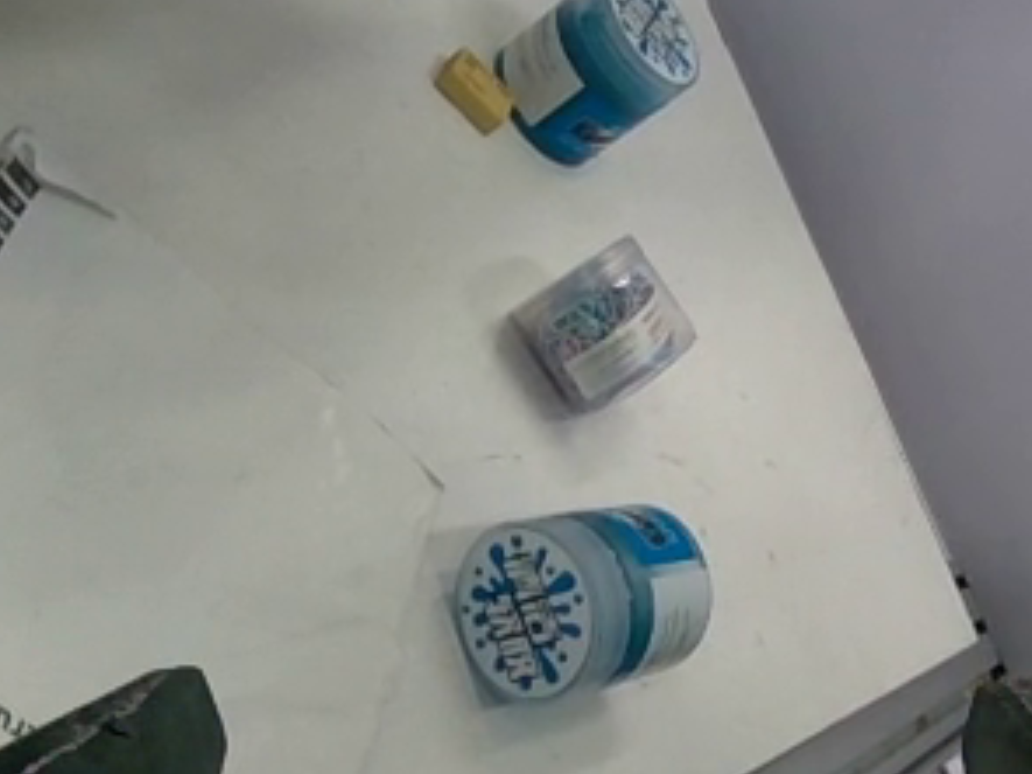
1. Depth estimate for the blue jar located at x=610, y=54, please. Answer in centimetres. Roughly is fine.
59 centimetres
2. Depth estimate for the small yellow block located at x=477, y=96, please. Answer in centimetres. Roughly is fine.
60 centimetres
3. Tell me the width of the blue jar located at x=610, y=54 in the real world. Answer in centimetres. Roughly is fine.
6 centimetres
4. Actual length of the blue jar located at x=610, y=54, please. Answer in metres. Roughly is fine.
0.09 metres
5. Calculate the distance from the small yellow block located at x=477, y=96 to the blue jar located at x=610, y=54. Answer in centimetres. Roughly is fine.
6 centimetres
